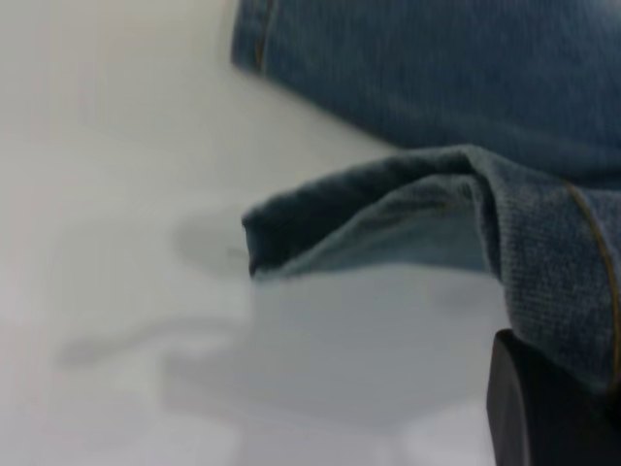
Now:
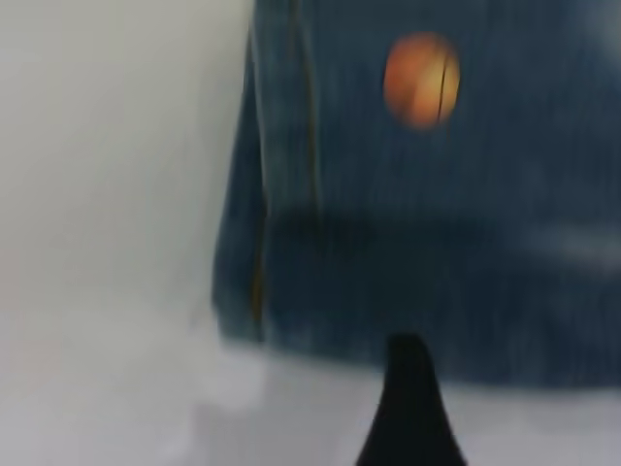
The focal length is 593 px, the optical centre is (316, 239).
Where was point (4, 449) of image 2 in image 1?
[144, 130]
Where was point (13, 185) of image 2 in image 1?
out of view
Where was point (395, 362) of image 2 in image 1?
on the gripper
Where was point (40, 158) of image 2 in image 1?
out of view
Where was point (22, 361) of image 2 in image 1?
[160, 77]
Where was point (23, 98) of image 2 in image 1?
out of view
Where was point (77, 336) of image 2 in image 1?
[197, 67]
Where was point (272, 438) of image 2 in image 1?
[321, 152]
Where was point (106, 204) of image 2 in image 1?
out of view
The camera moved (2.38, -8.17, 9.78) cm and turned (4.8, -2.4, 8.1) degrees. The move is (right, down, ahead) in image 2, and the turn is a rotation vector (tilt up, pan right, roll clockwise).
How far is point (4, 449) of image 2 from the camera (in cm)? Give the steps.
Same point in image 1: (144, 130)
Lens distortion: small
With the camera's turn undone = (144, 130) rotated by (-4.8, 2.4, -8.1) degrees = (162, 204)
Disparity in y = 204 - 449 = -245 px
Pixels from centre = 204 - 239 = -35 px
Depth = (focal length · move down - pixels from centre · move ahead) / disparity = (593 · (-8.17) - (-35) · 9.78) / (-245) = (-4844.81 - (-342.3)) / (-245) = -4502.51 / (-245) = 18.4 cm
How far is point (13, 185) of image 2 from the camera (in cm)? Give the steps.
Same point in image 1: out of view, so can't triangulate
Depth ≈ 20.8 cm
